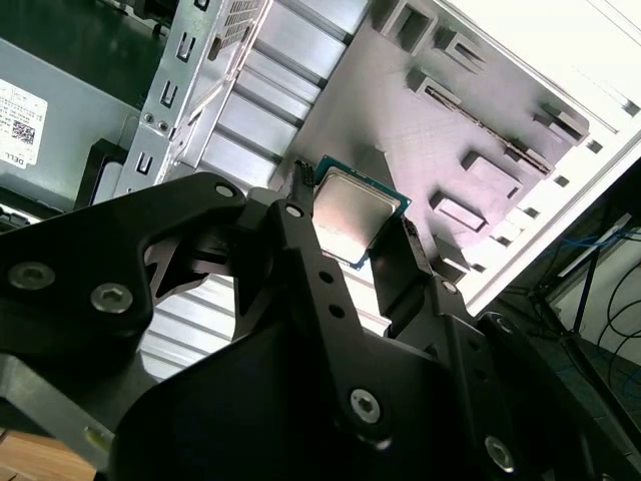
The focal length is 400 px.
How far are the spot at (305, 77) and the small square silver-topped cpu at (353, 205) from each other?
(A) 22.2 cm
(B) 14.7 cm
A

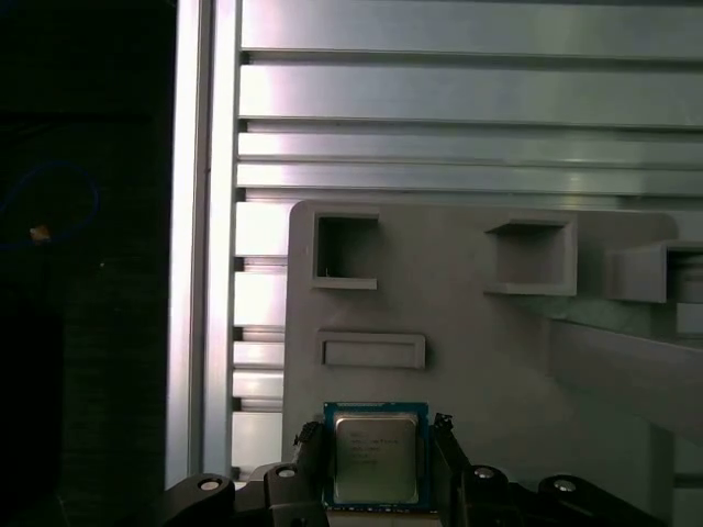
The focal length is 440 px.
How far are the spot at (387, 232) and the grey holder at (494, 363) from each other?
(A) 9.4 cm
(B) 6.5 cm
A

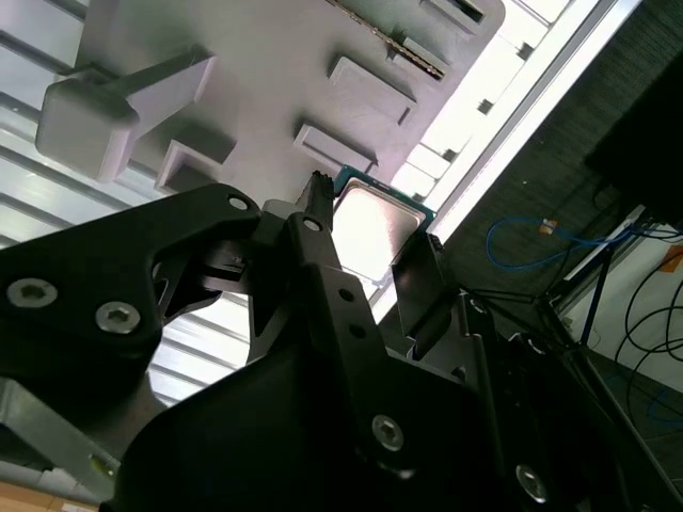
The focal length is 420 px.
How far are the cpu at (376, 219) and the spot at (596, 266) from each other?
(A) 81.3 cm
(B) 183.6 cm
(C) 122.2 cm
C

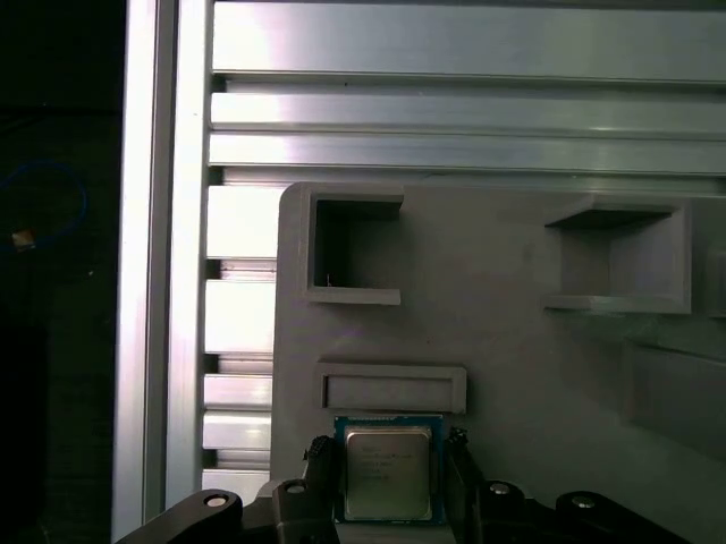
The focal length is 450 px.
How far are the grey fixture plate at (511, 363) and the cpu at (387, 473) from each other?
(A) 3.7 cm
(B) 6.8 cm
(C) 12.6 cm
B

